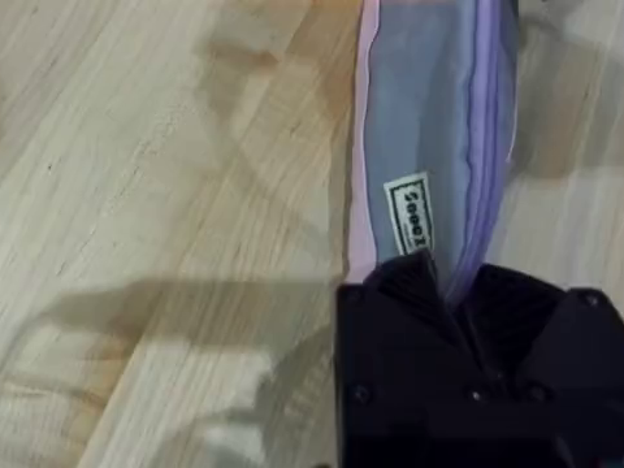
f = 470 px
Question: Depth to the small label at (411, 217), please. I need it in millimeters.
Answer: About 196 mm

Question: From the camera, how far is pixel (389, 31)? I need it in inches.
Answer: About 8.8 in

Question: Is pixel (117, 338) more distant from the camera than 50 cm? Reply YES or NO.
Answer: NO

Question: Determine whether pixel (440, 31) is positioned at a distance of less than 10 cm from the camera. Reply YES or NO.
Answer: NO

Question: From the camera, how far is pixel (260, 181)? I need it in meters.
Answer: About 0.257 m

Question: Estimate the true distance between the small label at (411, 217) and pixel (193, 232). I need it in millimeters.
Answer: About 113 mm

